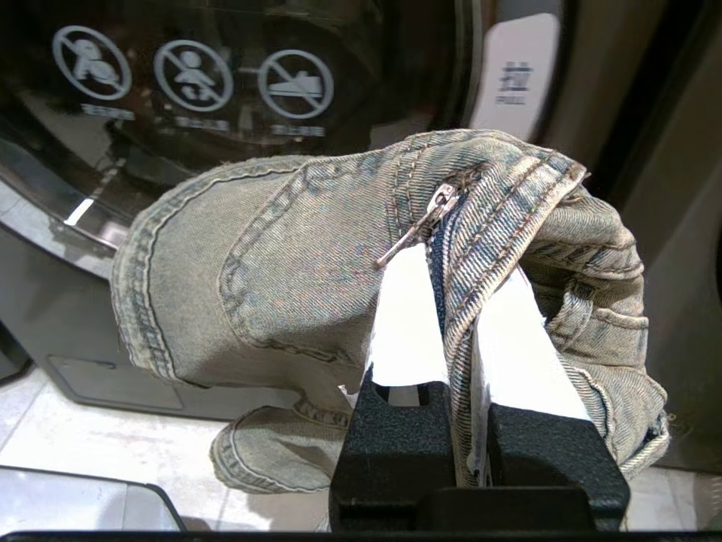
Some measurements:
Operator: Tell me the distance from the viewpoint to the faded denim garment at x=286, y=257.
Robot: Around 0.154 m.
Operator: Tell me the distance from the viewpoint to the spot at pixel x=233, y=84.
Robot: Around 0.371 m.
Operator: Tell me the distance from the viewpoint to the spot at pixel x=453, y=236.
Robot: Around 0.117 m.
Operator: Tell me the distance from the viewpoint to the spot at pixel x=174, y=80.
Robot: Around 0.373 m.
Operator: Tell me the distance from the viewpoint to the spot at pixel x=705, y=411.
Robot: Around 0.599 m.
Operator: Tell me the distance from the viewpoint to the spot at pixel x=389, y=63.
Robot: Around 0.354 m.
